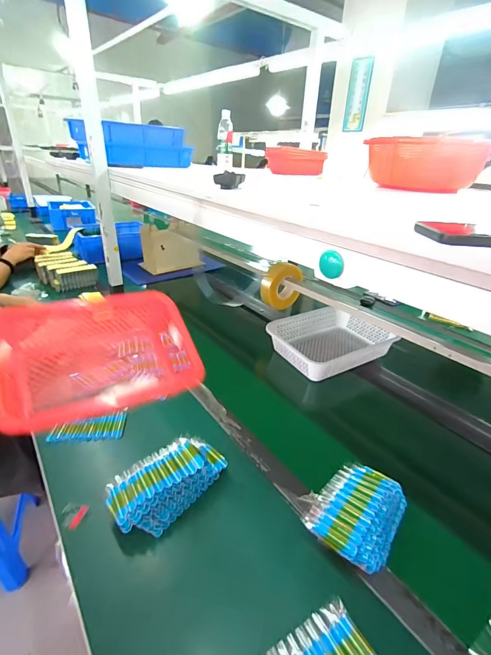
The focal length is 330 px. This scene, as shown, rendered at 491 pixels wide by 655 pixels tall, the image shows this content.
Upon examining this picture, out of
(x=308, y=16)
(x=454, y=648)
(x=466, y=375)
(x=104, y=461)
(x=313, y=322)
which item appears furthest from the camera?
(x=466, y=375)

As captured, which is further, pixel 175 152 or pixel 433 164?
pixel 175 152

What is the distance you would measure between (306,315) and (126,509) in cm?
77.3

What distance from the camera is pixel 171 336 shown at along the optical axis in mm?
478

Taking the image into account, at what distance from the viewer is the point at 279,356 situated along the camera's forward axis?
1.04 m

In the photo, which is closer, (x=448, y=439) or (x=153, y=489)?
(x=153, y=489)

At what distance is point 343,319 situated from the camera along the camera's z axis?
117.5 cm

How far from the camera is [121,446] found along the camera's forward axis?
0.70 meters

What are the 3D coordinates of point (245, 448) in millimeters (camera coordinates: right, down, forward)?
(0, 255, 700)

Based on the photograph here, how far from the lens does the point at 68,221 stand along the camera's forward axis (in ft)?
7.71

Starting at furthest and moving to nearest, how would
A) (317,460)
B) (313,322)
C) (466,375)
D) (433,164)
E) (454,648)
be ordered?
(466,375)
(313,322)
(433,164)
(317,460)
(454,648)

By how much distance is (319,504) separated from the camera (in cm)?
54.3

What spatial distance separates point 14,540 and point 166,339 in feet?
3.70

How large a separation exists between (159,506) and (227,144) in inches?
55.33

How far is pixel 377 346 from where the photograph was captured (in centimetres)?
98.2

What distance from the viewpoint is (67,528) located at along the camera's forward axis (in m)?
0.54

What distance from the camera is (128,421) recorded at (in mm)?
746

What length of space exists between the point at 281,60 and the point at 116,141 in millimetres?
1047

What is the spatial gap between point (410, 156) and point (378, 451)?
0.81m

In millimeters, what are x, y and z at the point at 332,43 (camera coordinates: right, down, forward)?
(365, -1184, 1388)

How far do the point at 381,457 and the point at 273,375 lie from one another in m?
0.38

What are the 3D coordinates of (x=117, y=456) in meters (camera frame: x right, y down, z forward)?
(-0.262, 0.265, 0.681)

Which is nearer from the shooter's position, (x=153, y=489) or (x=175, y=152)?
(x=153, y=489)
